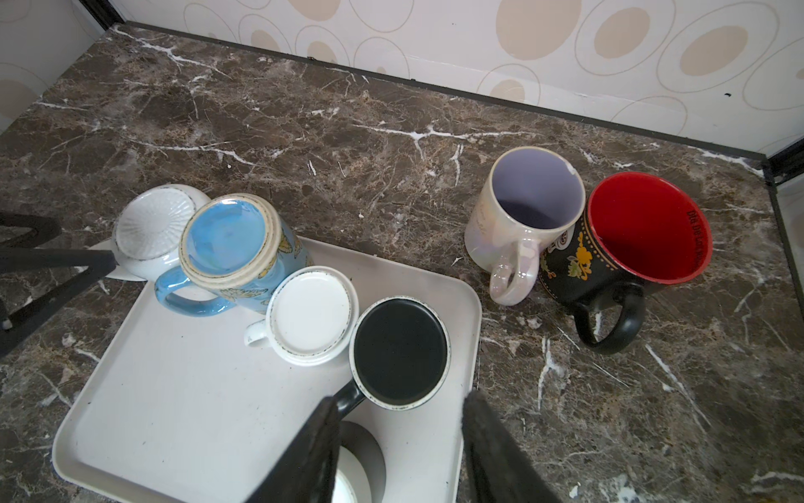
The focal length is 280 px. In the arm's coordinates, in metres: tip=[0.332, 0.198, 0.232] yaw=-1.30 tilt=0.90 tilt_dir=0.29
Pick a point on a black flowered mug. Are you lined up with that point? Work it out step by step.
Black flowered mug: pixel (630, 235)
Where the gripper would land if lowered straight down: (401, 398)
Gap right in the image: about 0.256 m
Gap up in the image: about 0.150 m
Image right, in the arm's axes = (cos(yaw), sin(yaw)) = (cos(-1.30), sin(-1.30)) = (0.267, -0.964)
Image up, in the arm's axes = (-sin(yaw), cos(yaw)) = (0.964, 0.267)
Move = gap right * image right + gap up * image up = 0.256 * (0.267, -0.964) + 0.150 * (0.964, 0.267) = (0.213, -0.207) m
New position = tip + move = (0.332, 0.198) + (0.213, -0.207) = (0.545, -0.009) m
Distance to move = sqrt(0.213^2 + (-0.207)^2) = 0.297 m
Lined up (within 0.02 m)? 0.297 >= 0.02, so no
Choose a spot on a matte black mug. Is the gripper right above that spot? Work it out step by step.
Matte black mug: pixel (400, 350)
Where the gripper would land if lowered straight down: (401, 398)
Gap right in the image: about 0.000 m
Gap up in the image: about 0.031 m
Image right, in the arm's axes = (cos(yaw), sin(yaw)) = (cos(-1.30), sin(-1.30)) = (0.267, -0.964)
Image up, in the arm's axes = (-sin(yaw), cos(yaw)) = (0.964, 0.267)
Move = gap right * image right + gap up * image up = 0.000 * (0.267, -0.964) + 0.031 * (0.964, 0.267) = (0.030, 0.008) m
New position = tip + move = (0.332, 0.198) + (0.030, 0.008) = (0.362, 0.206) m
Distance to move = sqrt(0.030^2 + 0.008^2) = 0.031 m
Lined up (within 0.02 m)? 0.031 >= 0.02, so no
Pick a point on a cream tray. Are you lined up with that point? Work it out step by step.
Cream tray: pixel (196, 392)
Where the gripper would land if lowered straight down: (401, 398)
Gap right in the image: about -0.214 m
Gap up in the image: about 0.002 m
Image right, in the arm's axes = (cos(yaw), sin(yaw)) = (cos(-1.30), sin(-1.30)) = (0.267, -0.964)
Image up, in the arm's axes = (-sin(yaw), cos(yaw)) = (0.964, 0.267)
Move = gap right * image right + gap up * image up = -0.214 * (0.267, -0.964) + 0.002 * (0.964, 0.267) = (-0.055, 0.207) m
New position = tip + move = (0.332, 0.198) + (-0.055, 0.207) = (0.277, 0.405) m
Distance to move = sqrt((-0.055)^2 + 0.207^2) = 0.214 m
Lined up (within 0.02 m)? 0.214 >= 0.02, so no
